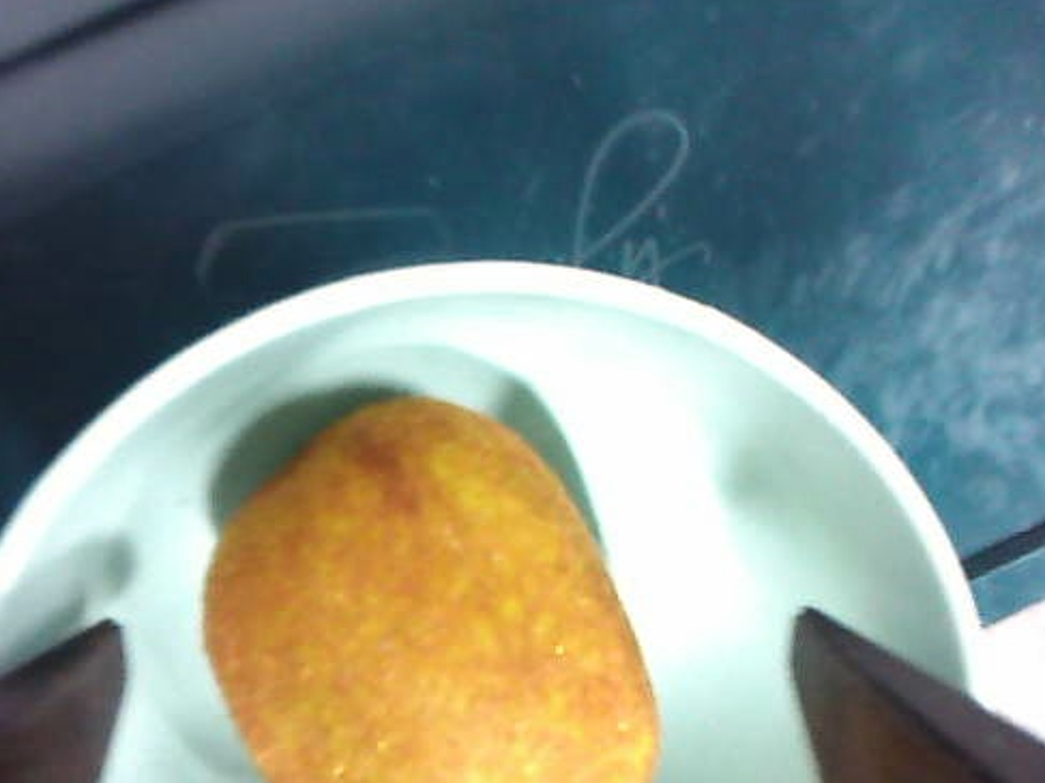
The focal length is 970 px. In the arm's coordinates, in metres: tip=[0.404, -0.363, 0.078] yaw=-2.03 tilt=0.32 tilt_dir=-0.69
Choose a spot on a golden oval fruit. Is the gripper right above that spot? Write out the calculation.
Golden oval fruit: at (428, 651)
Where the gripper would land: (470, 641)
Gap right in the picture ~ -0.006 m
Gap up in the picture ~ -0.002 m
Picture right, in the arm's axes = (cos(yaw), sin(yaw)) = (cos(-2.03), sin(-2.03)) = (-0.443, -0.896)
Picture up, in the arm's axes = (-sin(yaw), cos(yaw)) = (0.896, -0.443)
Move = gap right * picture right + gap up * picture up = -0.006 * (-0.443, -0.896) + (-0.002) * (0.896, -0.443) = (0.001, 0.006) m
New position = tip + move = (0.404, -0.363) + (0.001, 0.006) = (0.405, -0.357) m
Length of the move = sqrt(0.001**2 + 0.006**2) = 0.006 m
Lined up (within 0.02 m)? 0.006 < 0.02, so yes
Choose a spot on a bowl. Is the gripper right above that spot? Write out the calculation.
Bowl: at (769, 513)
Where the gripper would land: (470, 641)
Gap right in the picture ~ 0.048 m
Gap up in the picture ~ 0.011 m
Picture right, in the arm's axes = (cos(yaw), sin(yaw)) = (cos(-2.03), sin(-2.03)) = (-0.443, -0.896)
Picture up, in the arm's axes = (-sin(yaw), cos(yaw)) = (0.896, -0.443)
Move = gap right * picture right + gap up * picture up = 0.048 * (-0.443, -0.896) + 0.011 * (0.896, -0.443) = (-0.011, -0.048) m
New position = tip + move = (0.404, -0.363) + (-0.011, -0.048) = (0.393, -0.411) m
Length of the move = sqrt((-0.011)**2 + (-0.048)**2) = 0.049 m
Lined up (within 0.02 m)? 0.049 >= 0.02, so no
